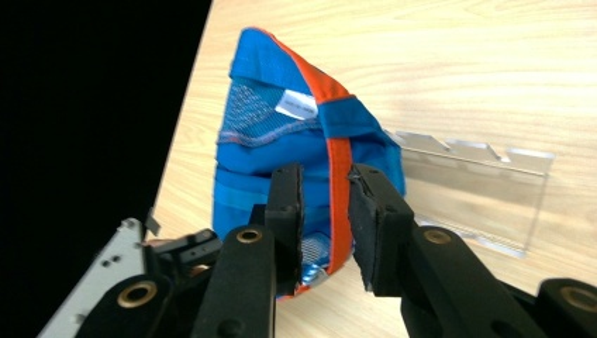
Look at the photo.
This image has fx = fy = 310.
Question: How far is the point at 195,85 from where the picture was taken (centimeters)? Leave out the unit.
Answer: 55.6

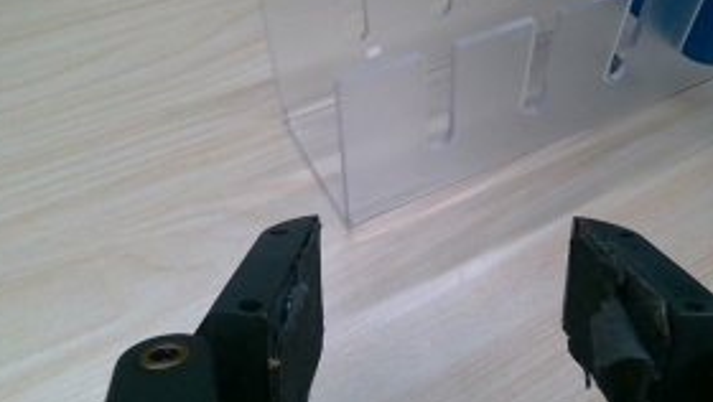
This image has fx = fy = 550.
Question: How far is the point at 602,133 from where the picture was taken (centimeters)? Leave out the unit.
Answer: 22.8

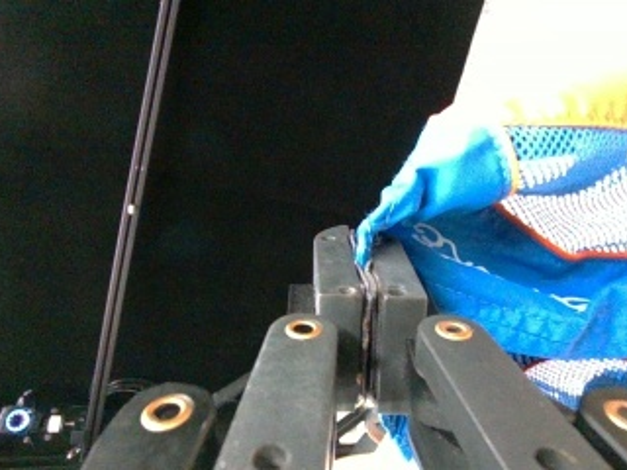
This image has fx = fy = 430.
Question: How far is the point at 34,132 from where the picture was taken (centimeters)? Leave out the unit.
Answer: 98.8

